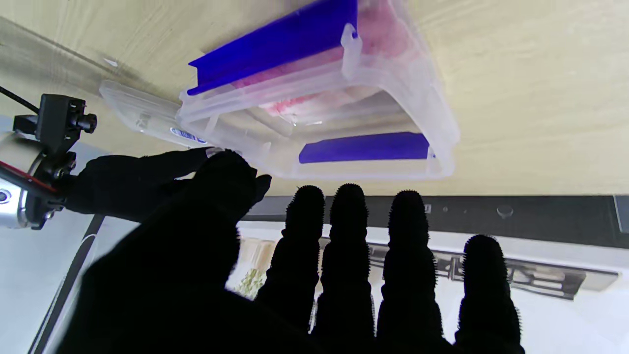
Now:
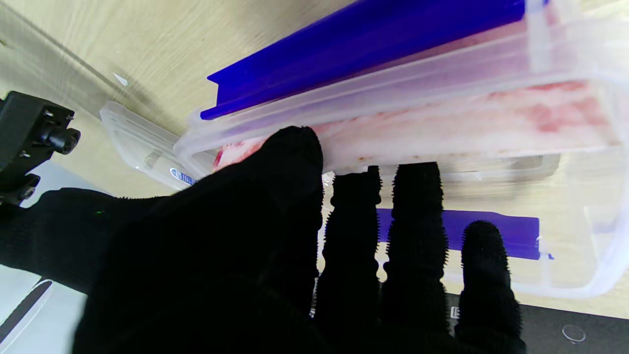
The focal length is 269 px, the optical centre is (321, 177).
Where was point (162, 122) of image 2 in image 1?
[153, 92]
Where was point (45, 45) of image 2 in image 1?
[38, 43]
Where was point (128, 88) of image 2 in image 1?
[118, 69]
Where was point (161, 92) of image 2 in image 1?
[147, 69]
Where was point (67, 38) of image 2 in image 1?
[57, 36]
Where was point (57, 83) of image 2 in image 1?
[54, 70]
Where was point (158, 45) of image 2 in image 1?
[136, 36]
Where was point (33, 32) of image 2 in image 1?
[26, 33]
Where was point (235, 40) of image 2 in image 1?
[196, 28]
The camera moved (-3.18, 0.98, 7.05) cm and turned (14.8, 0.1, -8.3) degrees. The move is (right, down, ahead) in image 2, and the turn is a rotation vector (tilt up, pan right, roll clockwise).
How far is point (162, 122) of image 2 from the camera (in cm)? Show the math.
Match in image 1: (153, 92)
Lens distortion: small
Without the rotation = (153, 92) rotated by (-14.8, -0.1, 8.3) degrees = (170, 142)
Disparity in y = 142 - 122 = 20 px
Pixels from centre = 142 - 177 = -35 px
Depth = (focal length * move down - pixels from centre * move ahead) / disparity = (269 * 0.98 - (-35) * 7.05) / 20 = (263.62 - (-246.75)) / 20 = 510.37 / 20 = 25.5 cm
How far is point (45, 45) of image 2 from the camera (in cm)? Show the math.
Match in image 1: (38, 43)
Lens distortion: too large to triangulate
Estimated depth ~ 22.7 cm
